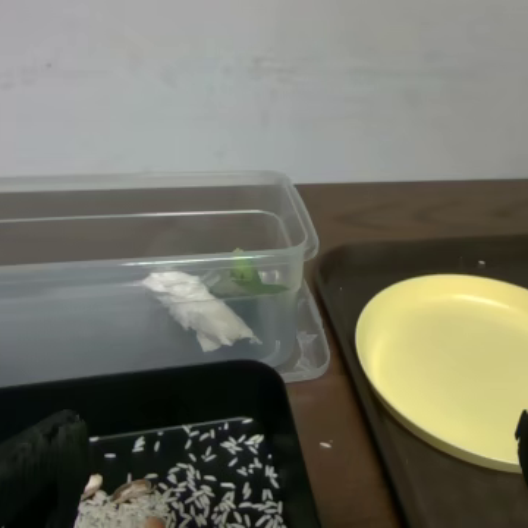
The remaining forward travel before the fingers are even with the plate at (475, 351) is two hundred twenty-two millimetres.
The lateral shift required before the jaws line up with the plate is one hundred thirty-one millimetres to the right.
